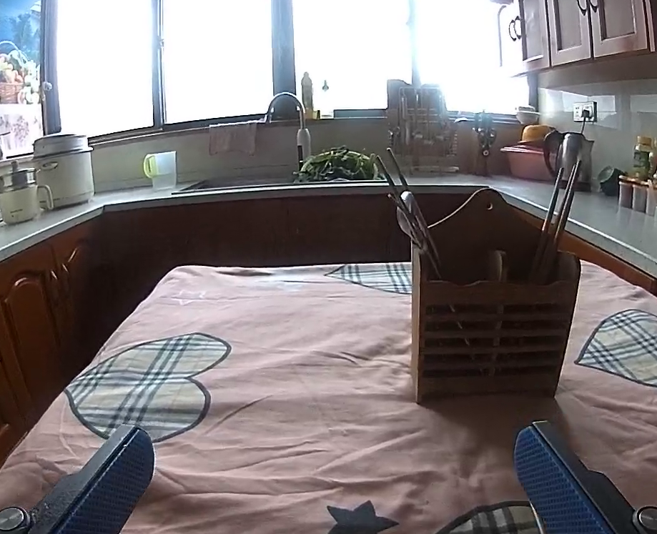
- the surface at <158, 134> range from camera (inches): 78.3
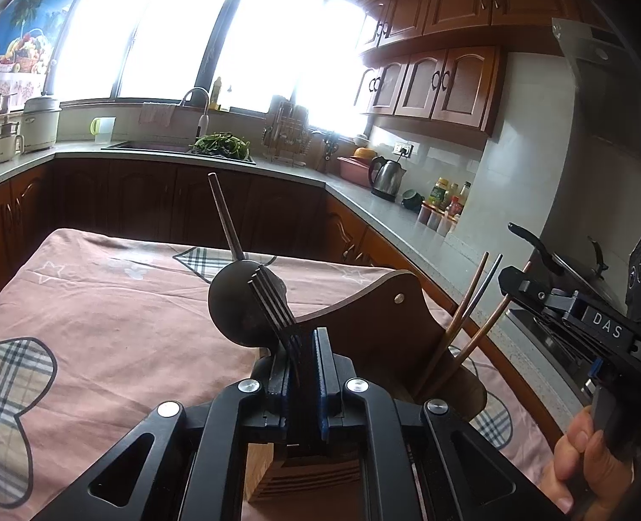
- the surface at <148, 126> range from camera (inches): 48.3
